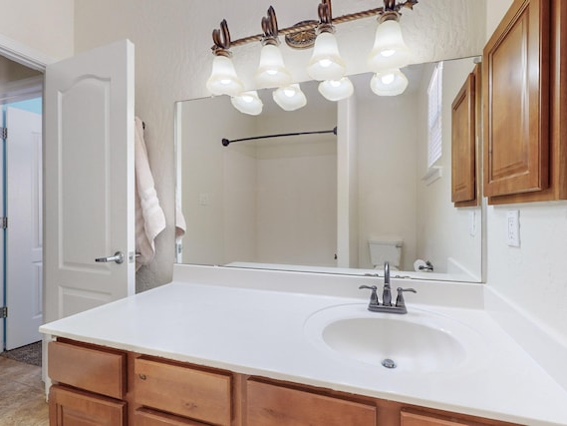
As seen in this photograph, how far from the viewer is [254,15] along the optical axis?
1.44 meters

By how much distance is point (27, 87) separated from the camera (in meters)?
2.05

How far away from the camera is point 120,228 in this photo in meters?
1.39

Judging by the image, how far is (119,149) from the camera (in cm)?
139

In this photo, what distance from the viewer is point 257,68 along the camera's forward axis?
1433 mm

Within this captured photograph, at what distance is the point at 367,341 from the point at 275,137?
0.94 meters

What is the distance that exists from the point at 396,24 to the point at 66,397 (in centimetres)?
169

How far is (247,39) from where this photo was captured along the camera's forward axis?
1344 millimetres

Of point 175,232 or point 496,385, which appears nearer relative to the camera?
point 496,385

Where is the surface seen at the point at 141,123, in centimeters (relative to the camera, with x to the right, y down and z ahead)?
(-75, -47, 158)

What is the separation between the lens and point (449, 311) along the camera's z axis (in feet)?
3.53

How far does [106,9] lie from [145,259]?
4.84 ft

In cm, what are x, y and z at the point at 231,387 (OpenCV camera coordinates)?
(-13, 44, 75)

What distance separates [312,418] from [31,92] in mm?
2631

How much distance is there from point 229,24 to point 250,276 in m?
1.23

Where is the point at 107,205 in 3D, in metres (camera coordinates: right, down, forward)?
(-0.83, -0.04, 1.42)

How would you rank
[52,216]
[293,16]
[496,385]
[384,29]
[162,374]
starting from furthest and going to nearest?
[52,216]
[293,16]
[384,29]
[162,374]
[496,385]

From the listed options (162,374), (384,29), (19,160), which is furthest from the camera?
(19,160)

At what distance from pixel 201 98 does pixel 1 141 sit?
1.92 meters

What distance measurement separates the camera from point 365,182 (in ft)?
4.21

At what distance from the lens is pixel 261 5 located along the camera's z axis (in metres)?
1.43

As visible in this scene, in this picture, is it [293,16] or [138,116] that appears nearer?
[293,16]

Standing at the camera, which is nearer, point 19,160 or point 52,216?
point 52,216
